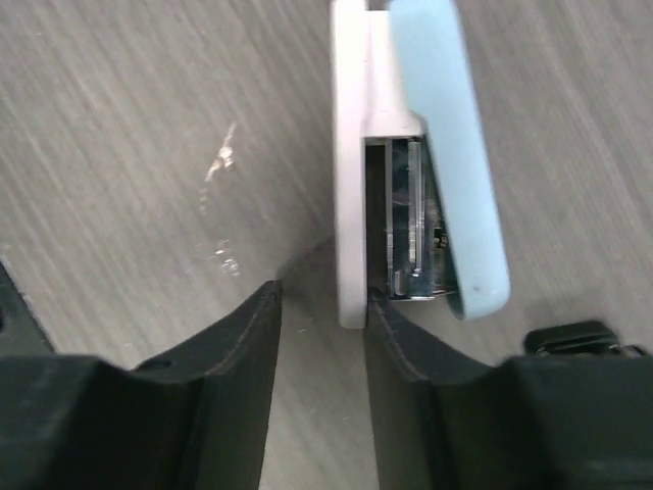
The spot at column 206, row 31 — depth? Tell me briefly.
The range from the camera to the spot at column 206, row 31 is 5.7 inches.
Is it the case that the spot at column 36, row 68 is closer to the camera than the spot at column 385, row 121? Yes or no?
no
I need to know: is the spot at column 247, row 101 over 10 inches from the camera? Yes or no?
no
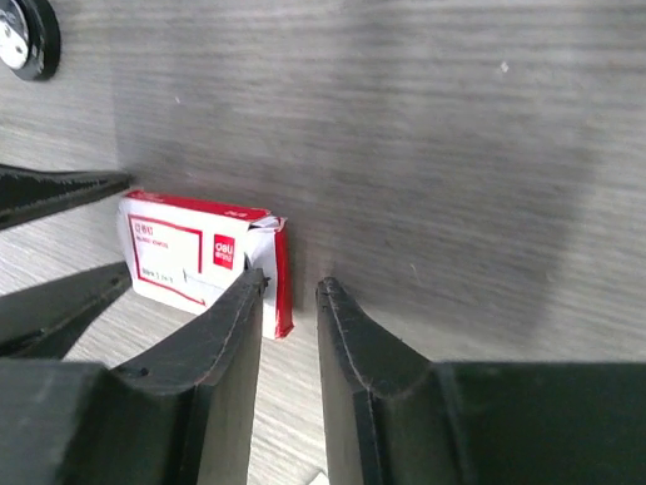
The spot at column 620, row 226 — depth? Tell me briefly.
The range from the camera to the spot at column 620, row 226 is 4.2 inches.
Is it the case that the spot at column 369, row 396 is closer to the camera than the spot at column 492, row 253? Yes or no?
yes
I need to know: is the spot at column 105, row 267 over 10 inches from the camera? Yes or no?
no
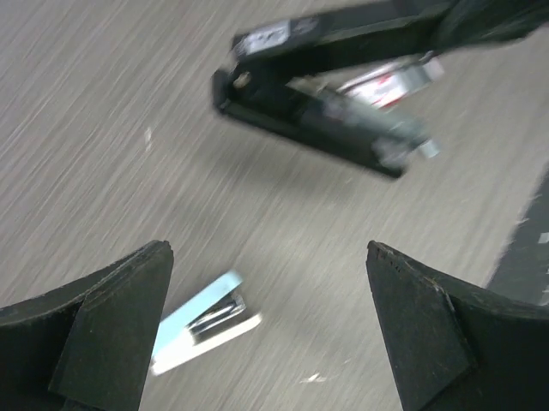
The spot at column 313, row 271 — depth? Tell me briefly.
The range from the camera to the spot at column 313, row 271 is 13.1 inches.
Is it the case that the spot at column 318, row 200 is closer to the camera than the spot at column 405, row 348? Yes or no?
no
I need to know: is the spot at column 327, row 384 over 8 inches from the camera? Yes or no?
yes
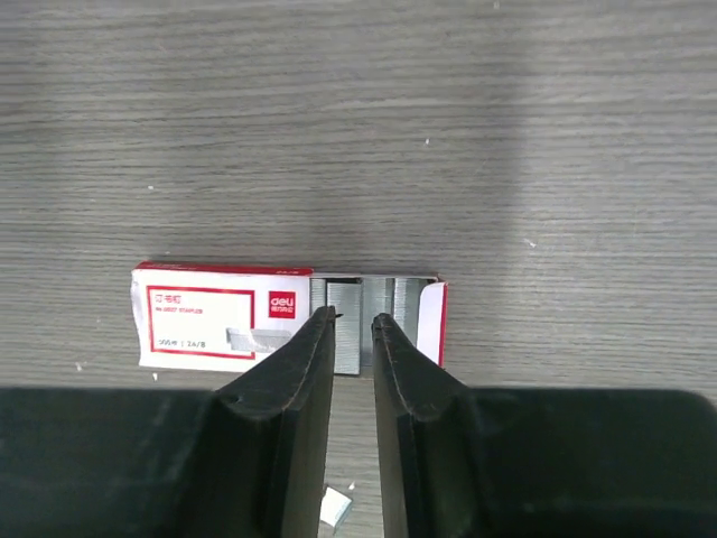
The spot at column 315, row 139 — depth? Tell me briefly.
The range from the camera to the spot at column 315, row 139 is 6.3 inches.
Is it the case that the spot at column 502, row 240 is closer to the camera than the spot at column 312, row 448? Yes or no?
no
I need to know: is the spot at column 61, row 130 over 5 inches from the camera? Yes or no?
yes
